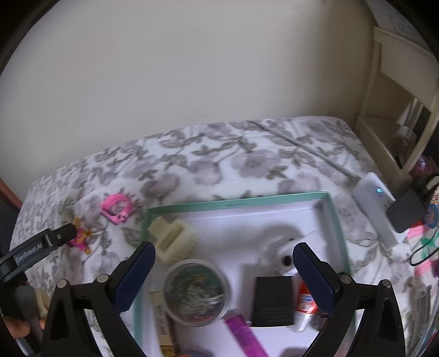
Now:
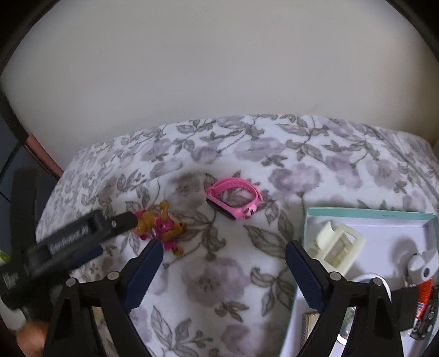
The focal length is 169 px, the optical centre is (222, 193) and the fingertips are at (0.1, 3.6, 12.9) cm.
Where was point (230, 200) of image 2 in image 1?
[116, 211]
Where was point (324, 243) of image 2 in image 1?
[158, 235]
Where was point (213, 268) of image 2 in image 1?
[105, 260]
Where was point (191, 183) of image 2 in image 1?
[96, 201]
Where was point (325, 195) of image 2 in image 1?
[180, 196]
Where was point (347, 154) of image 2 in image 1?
[213, 154]
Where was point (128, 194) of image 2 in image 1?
[63, 216]
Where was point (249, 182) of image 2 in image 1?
[127, 195]
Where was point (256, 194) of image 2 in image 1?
[127, 204]
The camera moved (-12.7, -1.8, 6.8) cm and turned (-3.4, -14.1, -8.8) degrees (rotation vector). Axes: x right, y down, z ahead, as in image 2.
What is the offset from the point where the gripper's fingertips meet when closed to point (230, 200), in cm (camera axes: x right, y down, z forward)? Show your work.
Match in image 1: (116, 211)
Lens distortion: too large to triangulate
Depth by eye ≈ 21.4 cm
Right of the camera = (x - centre x) × depth / focal length = (230 - 222) × 21.4 / 169 = 1.0 cm
Down from the camera = (y - centre y) × depth / focal length = (200 - 193) × 21.4 / 169 = 0.9 cm
Offset = (right, down, depth) - fingertips = (1.0, 0.9, 21.4) - (0.1, 3.6, 12.9) = (0.9, -2.7, 8.5) cm
Would the fingertips close on that exact spot? no
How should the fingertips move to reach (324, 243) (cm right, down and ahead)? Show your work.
Match in image 1: (158, 235)
Lens distortion: too large to triangulate
Depth by eye ≈ 13.2 cm
Right of the camera ≈ 9.5 cm
Down from the camera ≈ 4.7 cm
Offset = (right, down, depth) - fingertips = (9.5, 4.7, 13.2) - (0.1, 3.6, 12.9) = (9.4, 1.1, 0.3) cm
Would the fingertips close on that exact spot? no
